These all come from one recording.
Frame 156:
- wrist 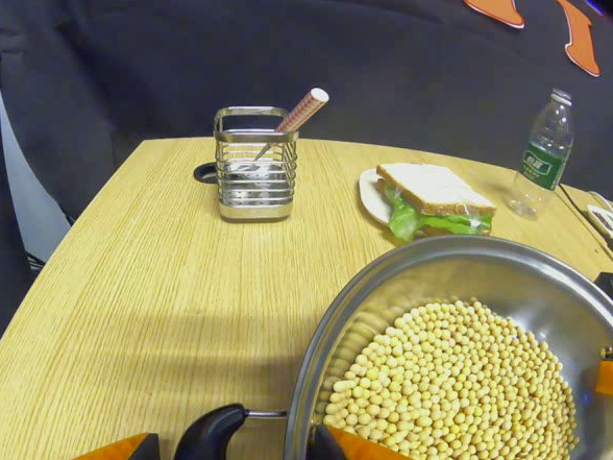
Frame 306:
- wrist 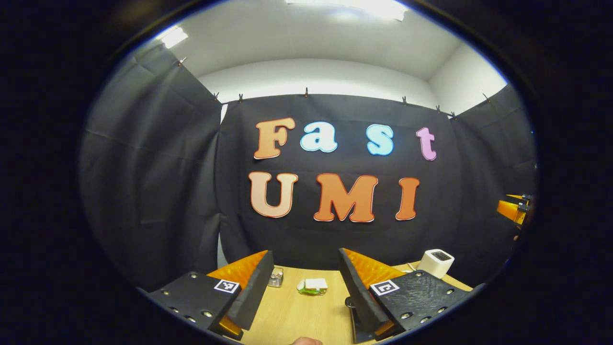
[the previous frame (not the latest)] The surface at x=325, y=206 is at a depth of 0.329 m.
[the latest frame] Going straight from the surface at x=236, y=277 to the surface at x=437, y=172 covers 1.085 m.
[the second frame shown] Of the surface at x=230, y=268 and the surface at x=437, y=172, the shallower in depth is the surface at x=230, y=268.
